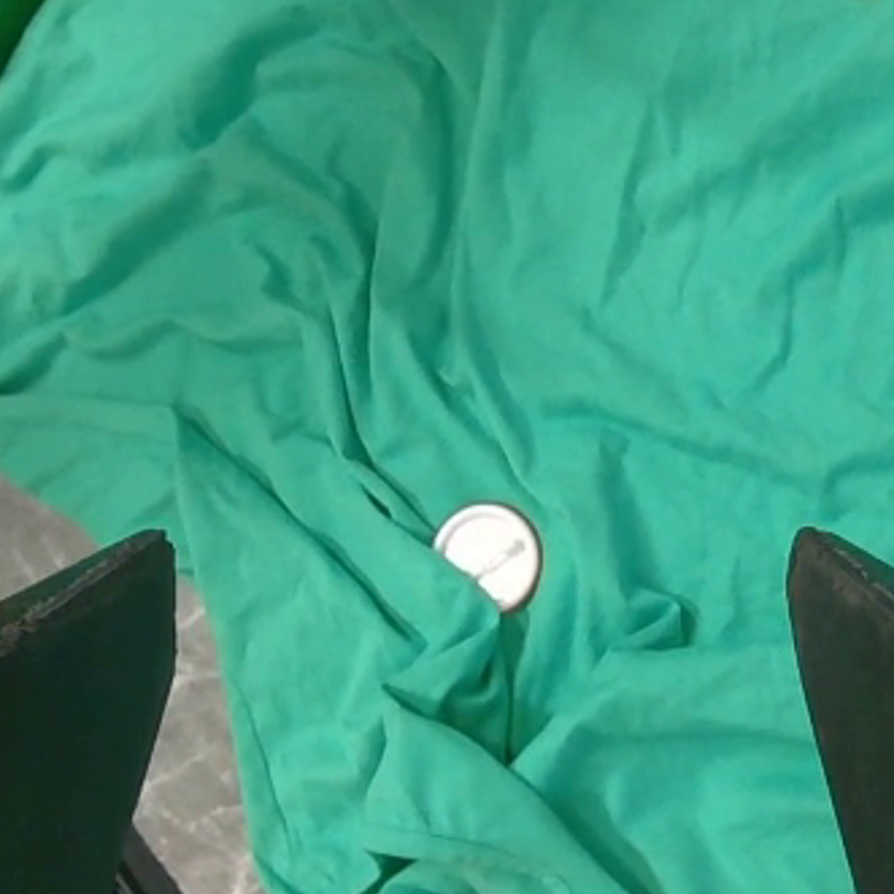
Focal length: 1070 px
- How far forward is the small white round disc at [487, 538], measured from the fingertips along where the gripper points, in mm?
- Approximately 141 millimetres.
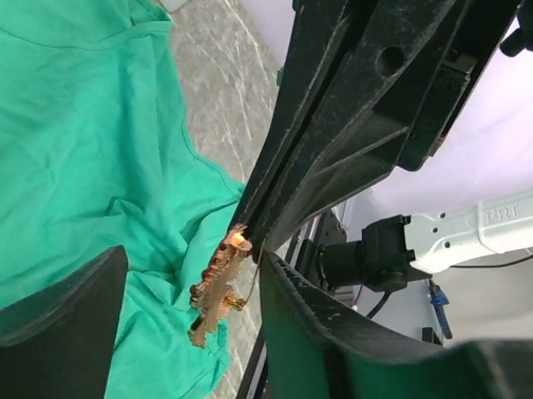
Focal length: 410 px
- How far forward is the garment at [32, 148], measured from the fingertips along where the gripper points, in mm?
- Approximately 161 millimetres.
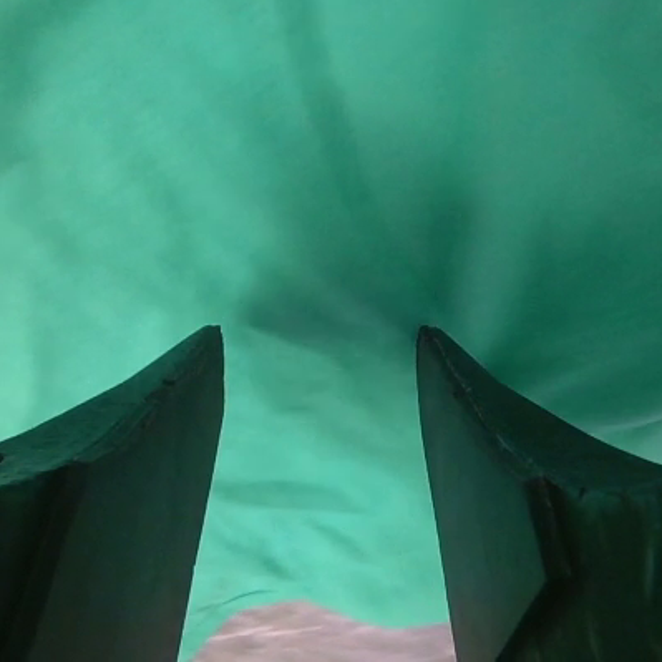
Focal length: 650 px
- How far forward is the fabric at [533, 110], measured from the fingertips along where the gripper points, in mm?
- Approximately 15 millimetres.
